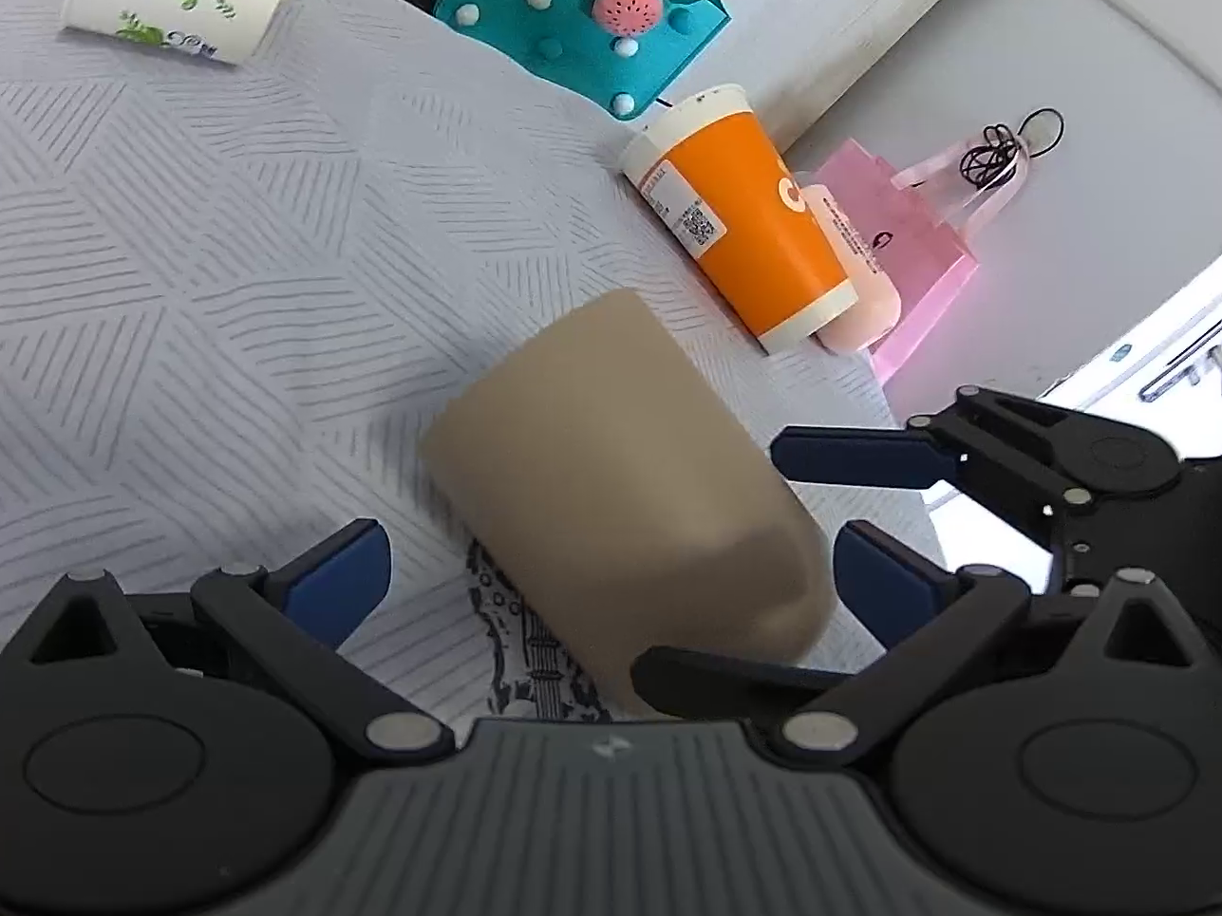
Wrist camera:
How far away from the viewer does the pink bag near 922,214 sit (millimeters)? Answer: 905 mm
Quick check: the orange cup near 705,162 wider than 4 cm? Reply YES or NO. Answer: YES
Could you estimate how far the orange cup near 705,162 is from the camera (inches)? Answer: 13.7 in
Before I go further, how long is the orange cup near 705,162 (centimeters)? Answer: 13.5 cm
